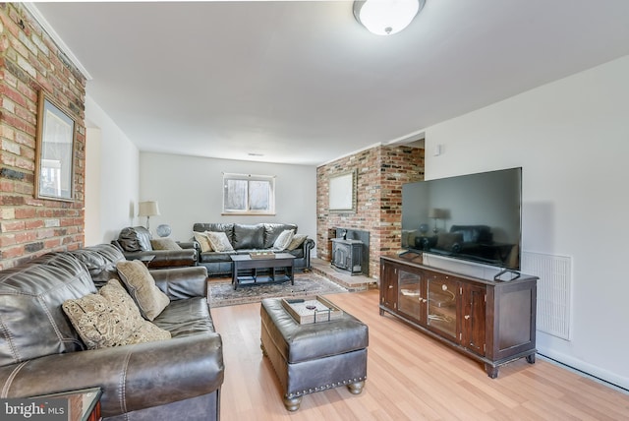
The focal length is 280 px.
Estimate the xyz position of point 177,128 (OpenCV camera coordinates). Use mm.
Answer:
(-1873, -1121, 3793)

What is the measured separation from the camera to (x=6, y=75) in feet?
4.59

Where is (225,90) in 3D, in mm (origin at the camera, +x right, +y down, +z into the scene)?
(-817, -1106, 2551)

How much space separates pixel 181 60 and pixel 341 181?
3.88 m

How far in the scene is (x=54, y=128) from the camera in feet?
6.03

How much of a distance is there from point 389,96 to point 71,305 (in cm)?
273

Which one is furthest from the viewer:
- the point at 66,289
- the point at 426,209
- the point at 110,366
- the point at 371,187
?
the point at 371,187

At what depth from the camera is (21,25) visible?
150 cm

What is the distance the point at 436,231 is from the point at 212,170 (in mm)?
4714

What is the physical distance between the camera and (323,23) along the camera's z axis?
1.63m

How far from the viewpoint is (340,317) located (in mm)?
2002

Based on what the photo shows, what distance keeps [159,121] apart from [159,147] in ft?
5.49

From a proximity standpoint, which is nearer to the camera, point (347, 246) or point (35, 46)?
point (35, 46)

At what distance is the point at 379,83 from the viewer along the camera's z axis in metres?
2.36

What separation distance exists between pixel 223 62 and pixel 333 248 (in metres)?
4.00

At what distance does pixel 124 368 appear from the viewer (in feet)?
3.50

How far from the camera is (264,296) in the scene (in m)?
3.81

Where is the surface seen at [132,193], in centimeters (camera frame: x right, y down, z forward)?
(-311, -29, 473)

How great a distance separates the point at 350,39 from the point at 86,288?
2.14 metres

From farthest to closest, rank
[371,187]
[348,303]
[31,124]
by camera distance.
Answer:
[371,187] → [348,303] → [31,124]

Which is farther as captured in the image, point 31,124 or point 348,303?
point 348,303

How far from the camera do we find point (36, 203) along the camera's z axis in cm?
168

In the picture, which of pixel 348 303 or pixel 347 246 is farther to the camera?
pixel 347 246
